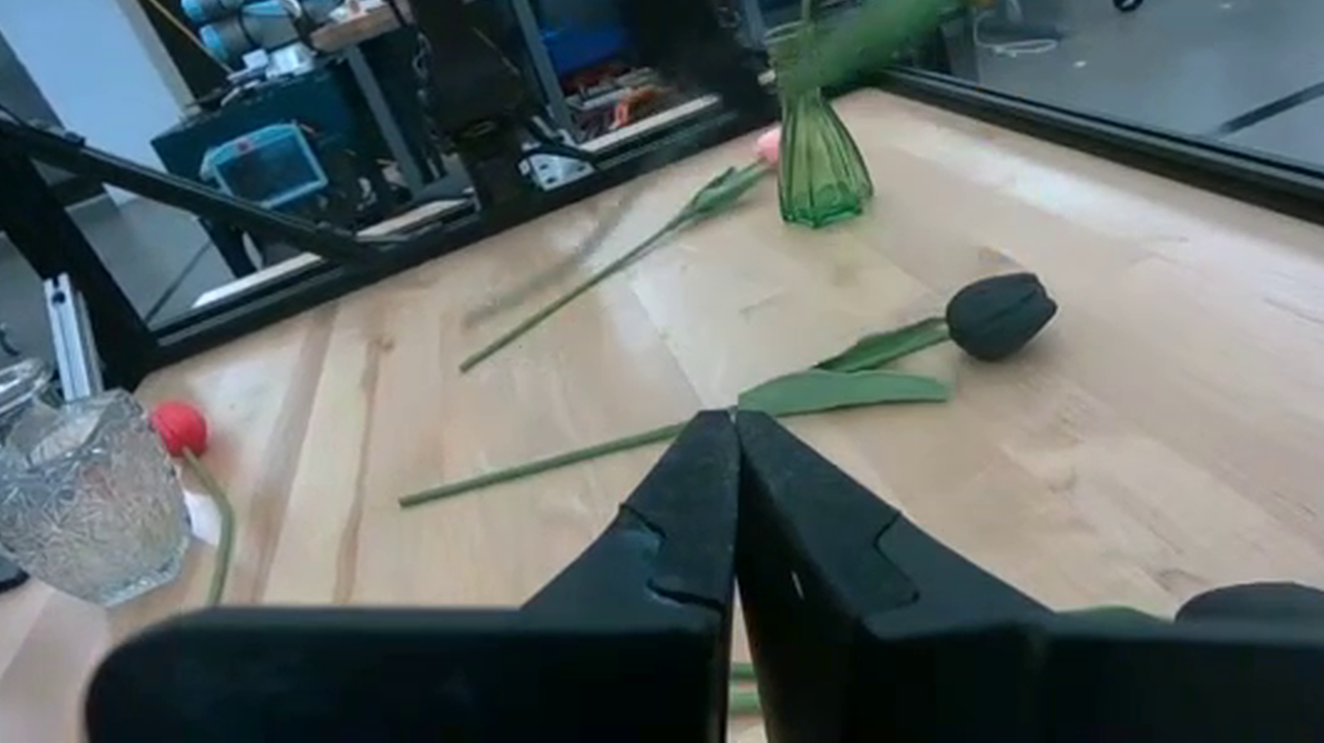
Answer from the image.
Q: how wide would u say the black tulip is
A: It's about 4.3 cm across.
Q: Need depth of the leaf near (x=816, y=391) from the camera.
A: Its depth is about 38.2 cm.
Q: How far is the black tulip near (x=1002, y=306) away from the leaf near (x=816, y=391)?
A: Around 9.1 cm.
